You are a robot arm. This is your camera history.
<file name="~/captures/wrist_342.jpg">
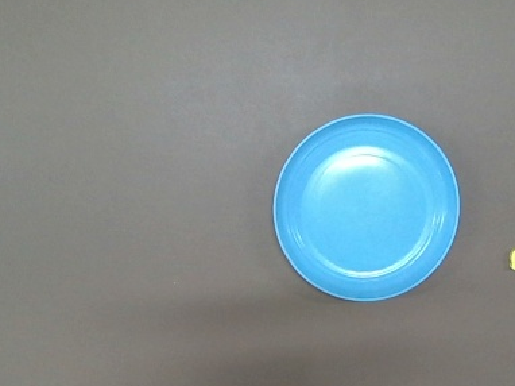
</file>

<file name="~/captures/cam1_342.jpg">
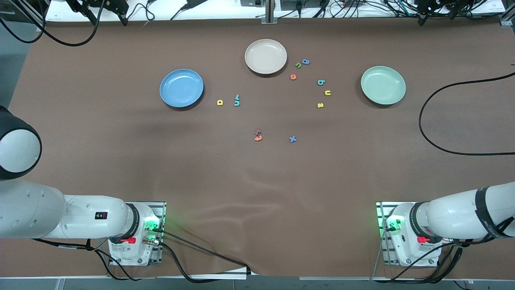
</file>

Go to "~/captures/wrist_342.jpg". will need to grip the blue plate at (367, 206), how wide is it 7.8 in
